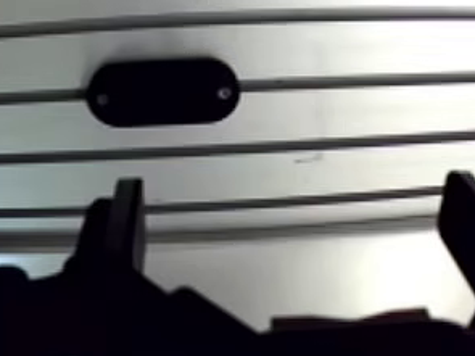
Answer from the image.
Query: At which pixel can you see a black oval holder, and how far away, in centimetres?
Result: <161, 92>, 41.6 cm
